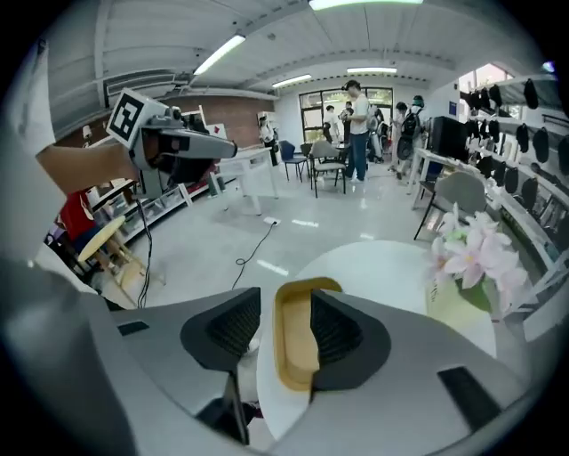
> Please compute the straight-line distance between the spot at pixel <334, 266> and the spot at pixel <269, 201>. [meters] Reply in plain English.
Going straight from the spot at pixel <334, 266> to the spot at pixel <269, 201> covers 1.857 m.
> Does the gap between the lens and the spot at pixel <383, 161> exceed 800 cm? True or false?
False.
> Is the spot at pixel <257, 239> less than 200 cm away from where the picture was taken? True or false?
True.
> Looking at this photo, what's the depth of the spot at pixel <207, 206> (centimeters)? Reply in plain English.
The distance between the lens and the spot at pixel <207, 206> is 238.1 cm.
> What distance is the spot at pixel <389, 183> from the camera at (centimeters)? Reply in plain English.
The depth of the spot at pixel <389, 183> is 209.9 cm.
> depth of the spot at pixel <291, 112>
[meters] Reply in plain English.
Measured from the camera, the spot at pixel <291, 112> is 4.279 m away.
